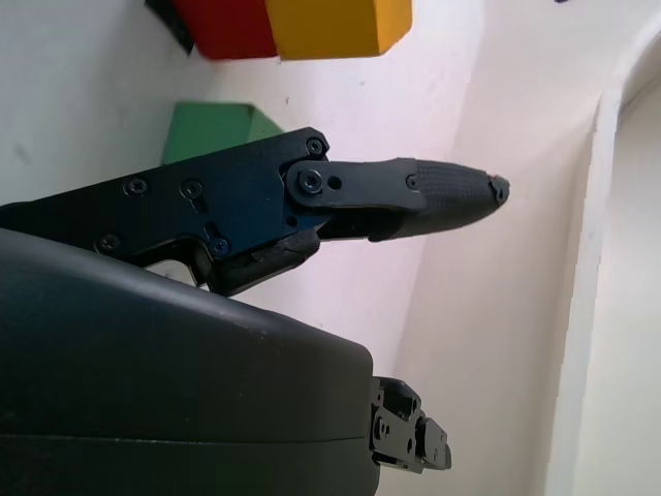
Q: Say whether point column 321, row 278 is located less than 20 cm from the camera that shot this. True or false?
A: false
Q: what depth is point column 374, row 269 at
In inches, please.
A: approximately 18.6 in
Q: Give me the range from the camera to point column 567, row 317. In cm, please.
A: approximately 54.4 cm
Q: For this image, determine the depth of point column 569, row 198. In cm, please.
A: approximately 64.8 cm
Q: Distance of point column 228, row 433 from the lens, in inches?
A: approximately 2.5 in
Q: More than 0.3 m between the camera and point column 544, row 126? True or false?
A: true
